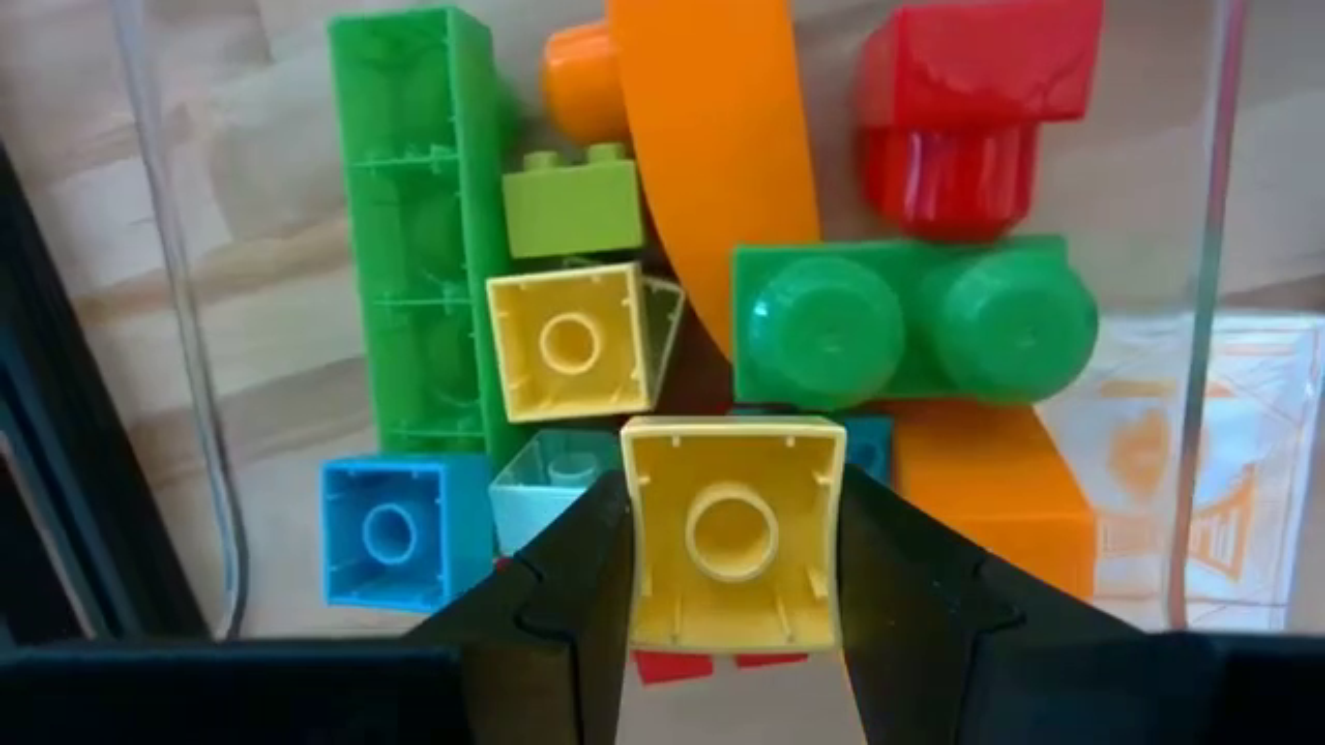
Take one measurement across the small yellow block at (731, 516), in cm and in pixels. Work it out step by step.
True size ~ 3.4 cm
Edges: (729, 653), (734, 417)
Size in pixels = sqrt((734 - 729)**2 + (653 - 417)**2) = 236 px
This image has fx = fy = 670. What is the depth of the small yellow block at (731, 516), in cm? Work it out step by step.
Distance = focal length * true size / size in pixels = 670 * 3.4 / 236 = 9.7 cm
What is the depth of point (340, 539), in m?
0.156
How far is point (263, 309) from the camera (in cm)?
21.2
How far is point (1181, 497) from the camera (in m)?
0.161
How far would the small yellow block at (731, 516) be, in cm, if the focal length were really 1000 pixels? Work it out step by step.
Distance = focal length * true size / size in pixels = 1000 * 3.4 / 236 = 14.4 cm
